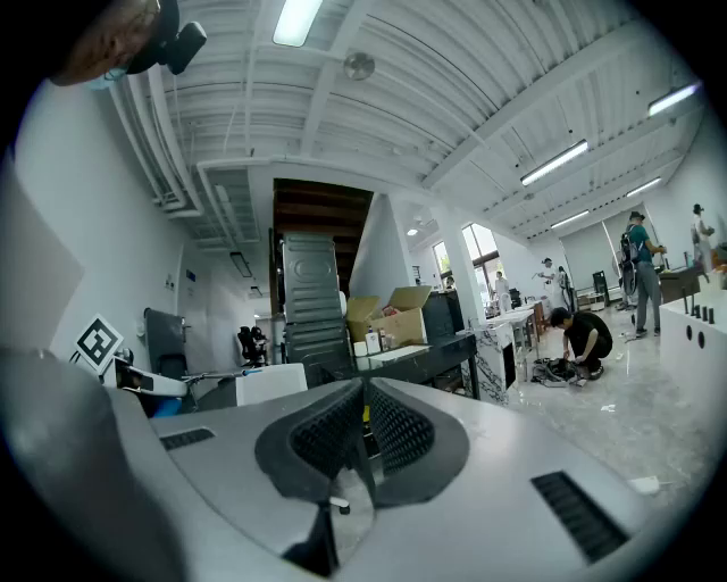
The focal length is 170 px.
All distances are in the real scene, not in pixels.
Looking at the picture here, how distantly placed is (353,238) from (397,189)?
0.99 metres

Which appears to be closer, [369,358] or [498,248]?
[369,358]

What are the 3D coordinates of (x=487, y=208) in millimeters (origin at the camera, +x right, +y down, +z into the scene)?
(2706, -1868, 3104)

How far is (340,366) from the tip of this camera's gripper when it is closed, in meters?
0.94

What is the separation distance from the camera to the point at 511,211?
3.10 metres

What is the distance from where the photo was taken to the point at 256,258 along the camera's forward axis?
3.13 meters

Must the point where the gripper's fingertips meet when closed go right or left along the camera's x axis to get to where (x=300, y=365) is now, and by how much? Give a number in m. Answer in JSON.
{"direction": "left", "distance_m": 0.439}

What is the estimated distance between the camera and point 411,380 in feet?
2.70

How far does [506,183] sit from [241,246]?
4.88 metres

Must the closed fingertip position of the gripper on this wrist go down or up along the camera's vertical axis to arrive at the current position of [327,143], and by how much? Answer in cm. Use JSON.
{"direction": "up", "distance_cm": 168.5}

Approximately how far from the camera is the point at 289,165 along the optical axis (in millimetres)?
1421

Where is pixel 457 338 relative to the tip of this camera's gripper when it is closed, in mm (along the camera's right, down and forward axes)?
(664, 271, 1019)

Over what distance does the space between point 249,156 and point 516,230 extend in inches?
244.61

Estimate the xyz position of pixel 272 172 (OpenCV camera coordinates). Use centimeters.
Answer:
(-97.1, -125.7, 144.1)

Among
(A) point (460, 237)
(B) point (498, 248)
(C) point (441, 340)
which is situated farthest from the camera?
(B) point (498, 248)

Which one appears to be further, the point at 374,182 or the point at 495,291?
the point at 495,291

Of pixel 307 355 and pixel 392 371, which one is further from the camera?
pixel 307 355

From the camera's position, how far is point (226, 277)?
3.24 meters

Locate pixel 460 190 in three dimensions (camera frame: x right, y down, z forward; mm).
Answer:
(1663, -1795, 2518)

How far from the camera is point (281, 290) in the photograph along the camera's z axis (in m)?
1.45

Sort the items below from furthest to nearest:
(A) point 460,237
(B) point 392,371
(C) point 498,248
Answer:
(C) point 498,248
(A) point 460,237
(B) point 392,371

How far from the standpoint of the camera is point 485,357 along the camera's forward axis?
4.739 ft

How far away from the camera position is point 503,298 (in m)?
4.44

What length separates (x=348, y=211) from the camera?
93.18 inches

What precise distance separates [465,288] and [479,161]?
1.92 metres

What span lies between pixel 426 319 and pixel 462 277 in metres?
0.84

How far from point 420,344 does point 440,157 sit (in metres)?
2.40
